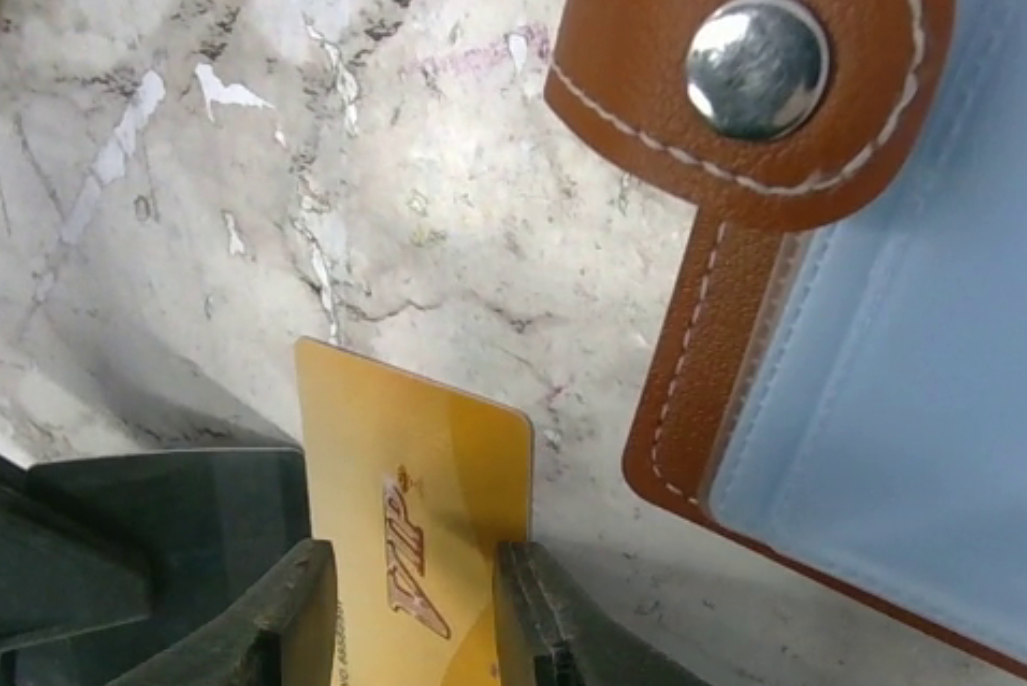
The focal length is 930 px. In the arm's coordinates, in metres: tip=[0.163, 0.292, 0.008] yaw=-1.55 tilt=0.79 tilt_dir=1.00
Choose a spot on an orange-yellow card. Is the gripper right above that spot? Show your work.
Orange-yellow card: at (415, 450)
Going straight down, the gripper lands at: (471, 526)
Offset right in the image ≈ -0.013 m
Offset up in the image ≈ 0.010 m
Image right, in the arm's axes = (cos(yaw), sin(yaw)) = (cos(-1.55), sin(-1.55)) = (0.021, -1.000)
Image up, in the arm's axes = (-sin(yaw), cos(yaw)) = (1.000, 0.021)
Move = offset right × image right + offset up × image up = -0.013 × (0.021, -1.000) + 0.010 × (1.000, 0.021) = (0.010, 0.013) m
New position = tip + move = (0.163, 0.292) + (0.010, 0.013) = (0.173, 0.305) m
Length of the move = √(0.010² + 0.013²) = 0.016 m
Lined up (within 0.02 m)? 0.016 < 0.02, so yes
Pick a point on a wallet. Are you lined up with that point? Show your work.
Wallet: at (1004, 396)
Going straight down, the gripper lands at: (471, 526)
Offset right in the image ≈ 0.074 m
Offset up in the image ≈ 0.052 m
Image right, in the arm's axes = (cos(yaw), sin(yaw)) = (cos(-1.55), sin(-1.55)) = (0.021, -1.000)
Image up, in the arm's axes = (-sin(yaw), cos(yaw)) = (1.000, 0.021)
Move = offset right × image right + offset up × image up = 0.074 × (0.021, -1.000) + 0.052 × (1.000, 0.021) = (0.054, -0.073) m
New position = tip + move = (0.163, 0.292) + (0.054, -0.073) = (0.217, 0.219) m
Length of the move = √(0.054² + (-0.073)²) = 0.091 m
Lined up (within 0.02 m)? 0.091 ≥ 0.02, so no
